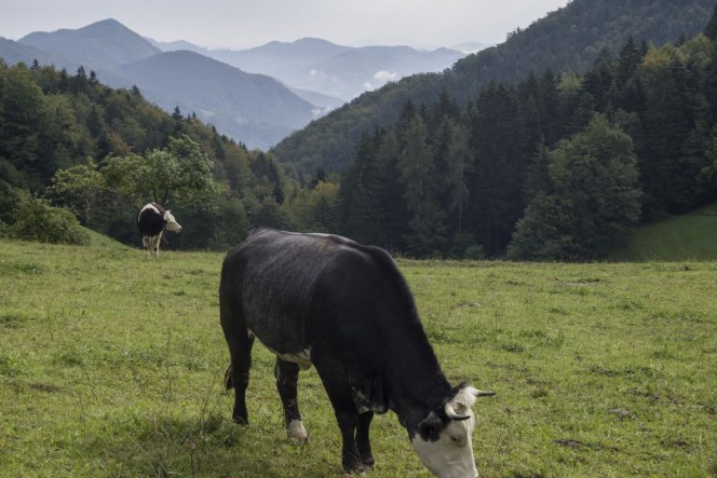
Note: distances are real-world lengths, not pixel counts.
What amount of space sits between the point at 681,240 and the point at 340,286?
6909 centimetres

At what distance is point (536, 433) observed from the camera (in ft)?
31.0

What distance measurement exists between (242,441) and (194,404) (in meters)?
1.78

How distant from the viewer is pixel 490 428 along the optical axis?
9.58 meters

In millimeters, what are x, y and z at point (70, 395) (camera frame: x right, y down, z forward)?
(-4004, 2182, 10000)

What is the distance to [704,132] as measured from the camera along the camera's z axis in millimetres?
79230

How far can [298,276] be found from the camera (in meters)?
8.43

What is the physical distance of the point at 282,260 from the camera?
8886mm

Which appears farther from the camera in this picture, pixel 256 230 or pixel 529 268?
pixel 529 268

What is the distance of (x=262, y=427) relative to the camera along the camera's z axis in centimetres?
935

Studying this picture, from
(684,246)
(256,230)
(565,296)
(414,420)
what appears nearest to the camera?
(414,420)

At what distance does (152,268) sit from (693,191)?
6945 centimetres

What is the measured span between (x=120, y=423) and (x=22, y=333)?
18.4ft

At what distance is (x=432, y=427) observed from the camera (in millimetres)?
7353

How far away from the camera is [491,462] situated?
8312mm

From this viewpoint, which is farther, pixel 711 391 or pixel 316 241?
pixel 711 391

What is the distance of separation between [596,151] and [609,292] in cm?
5992

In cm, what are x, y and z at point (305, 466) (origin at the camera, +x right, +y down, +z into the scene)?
(-61, 259, 812)

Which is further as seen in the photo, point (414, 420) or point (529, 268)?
point (529, 268)

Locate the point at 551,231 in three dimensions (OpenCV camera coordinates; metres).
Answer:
(20.63, -0.78, 77.03)

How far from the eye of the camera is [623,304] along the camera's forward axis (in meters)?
19.3

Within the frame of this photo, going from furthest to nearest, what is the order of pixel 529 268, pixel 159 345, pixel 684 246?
pixel 684 246 > pixel 529 268 > pixel 159 345

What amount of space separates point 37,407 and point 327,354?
4.14m
